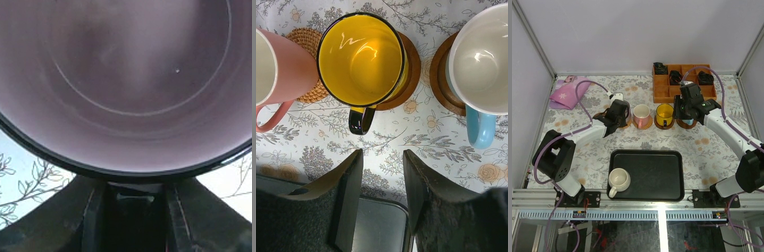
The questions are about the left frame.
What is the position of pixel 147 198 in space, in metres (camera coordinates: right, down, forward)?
(0.005, 0.018, 0.114)

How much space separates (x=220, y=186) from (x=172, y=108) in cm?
9.3

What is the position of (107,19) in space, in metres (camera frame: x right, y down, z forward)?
(-0.006, -0.033, 0.137)

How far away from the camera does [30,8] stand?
0.125 meters

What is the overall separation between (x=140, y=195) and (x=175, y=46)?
5.0 centimetres

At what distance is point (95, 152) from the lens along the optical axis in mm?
104

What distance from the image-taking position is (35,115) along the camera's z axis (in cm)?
11.0

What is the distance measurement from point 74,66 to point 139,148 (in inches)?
1.58

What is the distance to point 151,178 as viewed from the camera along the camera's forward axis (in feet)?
0.315

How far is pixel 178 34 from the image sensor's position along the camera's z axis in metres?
0.137

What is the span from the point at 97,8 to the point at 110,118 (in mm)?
35

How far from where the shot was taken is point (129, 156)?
0.105 meters

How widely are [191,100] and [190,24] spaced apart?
2.4 centimetres

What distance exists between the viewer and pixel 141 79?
13.9cm

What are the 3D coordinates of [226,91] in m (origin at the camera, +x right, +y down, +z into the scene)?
(0.029, -0.010, 0.125)

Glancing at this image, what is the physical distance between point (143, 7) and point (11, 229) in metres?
0.082

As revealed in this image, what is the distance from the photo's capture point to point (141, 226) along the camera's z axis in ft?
0.377

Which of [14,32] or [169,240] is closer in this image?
[169,240]

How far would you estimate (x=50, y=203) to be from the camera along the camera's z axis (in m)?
0.097
